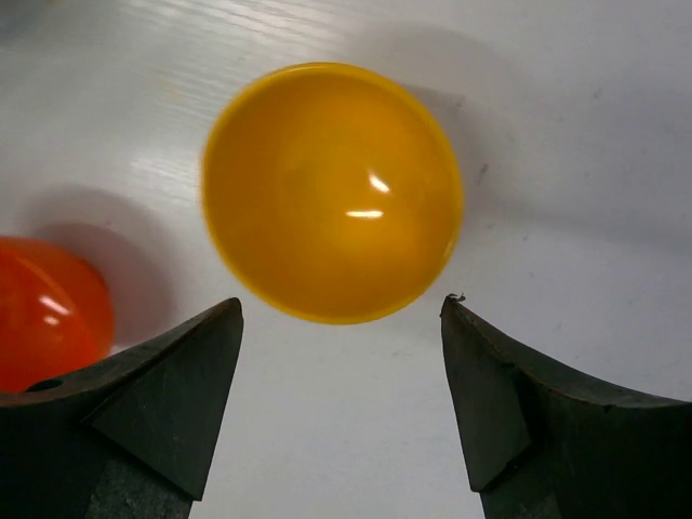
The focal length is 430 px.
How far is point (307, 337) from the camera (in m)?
0.272
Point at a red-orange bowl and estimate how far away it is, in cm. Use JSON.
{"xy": [49, 308], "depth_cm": 27.4}
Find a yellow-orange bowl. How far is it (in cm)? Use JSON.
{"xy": [332, 194], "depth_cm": 21.5}
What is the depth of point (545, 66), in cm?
19.1
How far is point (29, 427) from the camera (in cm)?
5.5
